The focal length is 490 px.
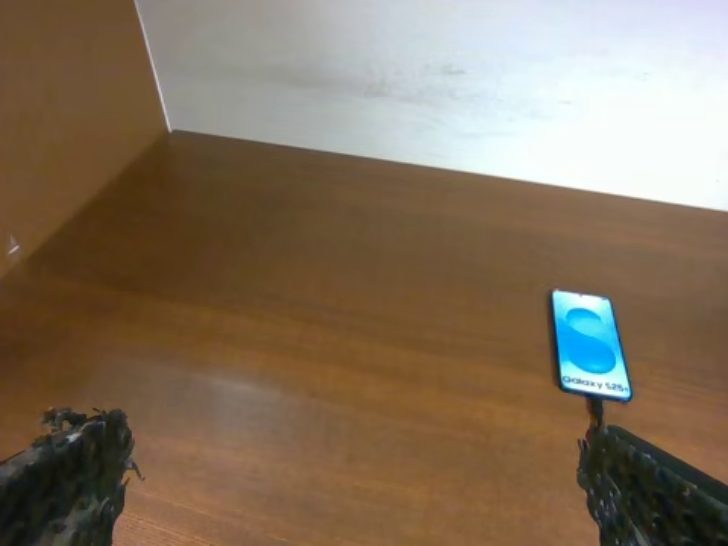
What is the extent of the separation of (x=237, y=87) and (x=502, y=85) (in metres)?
0.449

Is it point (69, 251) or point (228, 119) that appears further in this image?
point (228, 119)

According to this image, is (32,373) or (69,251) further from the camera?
(69,251)

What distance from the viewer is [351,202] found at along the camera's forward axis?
0.785 meters

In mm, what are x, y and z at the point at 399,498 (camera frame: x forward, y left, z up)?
(440, -32, -202)

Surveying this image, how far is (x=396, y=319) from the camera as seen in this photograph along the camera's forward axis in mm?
603

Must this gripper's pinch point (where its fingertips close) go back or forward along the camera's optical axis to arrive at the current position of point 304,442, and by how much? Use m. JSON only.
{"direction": "forward", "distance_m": 0.382}

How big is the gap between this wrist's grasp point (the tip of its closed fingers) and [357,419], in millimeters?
419

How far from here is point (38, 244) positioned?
2.229ft

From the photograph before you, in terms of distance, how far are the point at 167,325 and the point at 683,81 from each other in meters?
0.781

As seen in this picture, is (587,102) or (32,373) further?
(587,102)

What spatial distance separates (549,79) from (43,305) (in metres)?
0.762

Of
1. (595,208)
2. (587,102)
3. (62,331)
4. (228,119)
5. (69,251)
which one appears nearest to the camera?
(62,331)

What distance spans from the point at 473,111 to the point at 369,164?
0.655ft

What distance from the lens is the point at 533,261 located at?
0.695 meters

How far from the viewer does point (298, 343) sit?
0.568 meters

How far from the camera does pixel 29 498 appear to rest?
0.069 m

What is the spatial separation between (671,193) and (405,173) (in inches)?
17.44

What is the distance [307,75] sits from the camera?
0.820m

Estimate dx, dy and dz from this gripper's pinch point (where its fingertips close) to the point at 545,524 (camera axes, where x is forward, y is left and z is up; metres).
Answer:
(0.333, -0.160, -0.187)

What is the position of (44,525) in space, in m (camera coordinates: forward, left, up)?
(0.074, 0.048, -0.038)

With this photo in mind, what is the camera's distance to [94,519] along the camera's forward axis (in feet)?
0.278

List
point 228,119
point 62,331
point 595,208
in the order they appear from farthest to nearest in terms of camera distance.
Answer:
point 228,119
point 595,208
point 62,331

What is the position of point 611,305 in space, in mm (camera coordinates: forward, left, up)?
(627, -317, -42)

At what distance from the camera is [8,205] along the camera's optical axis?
62.6 cm

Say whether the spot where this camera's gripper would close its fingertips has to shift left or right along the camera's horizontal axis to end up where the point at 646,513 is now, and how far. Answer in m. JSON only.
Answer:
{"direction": "right", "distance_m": 0.047}

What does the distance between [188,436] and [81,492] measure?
43.1 cm
